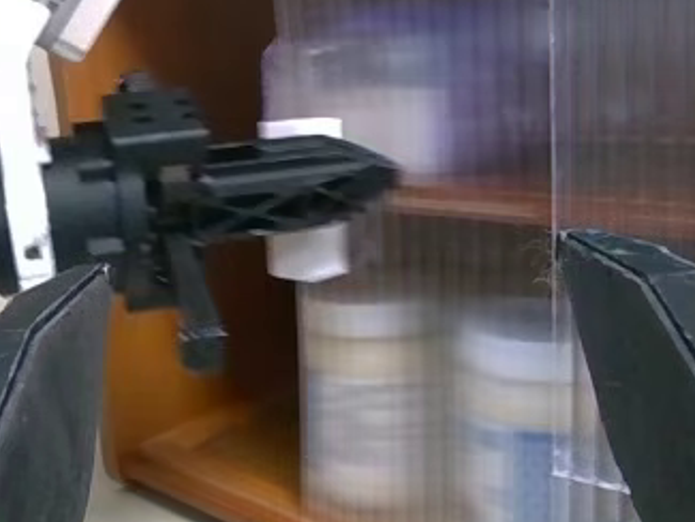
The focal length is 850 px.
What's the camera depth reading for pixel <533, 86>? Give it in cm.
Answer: 24.2
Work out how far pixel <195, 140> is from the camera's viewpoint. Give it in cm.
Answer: 25.4
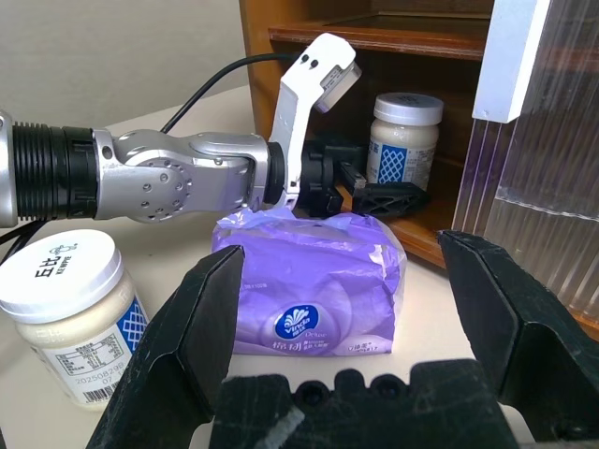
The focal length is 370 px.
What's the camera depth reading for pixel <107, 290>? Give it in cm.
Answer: 17.3
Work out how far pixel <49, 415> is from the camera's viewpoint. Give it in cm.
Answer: 19.0
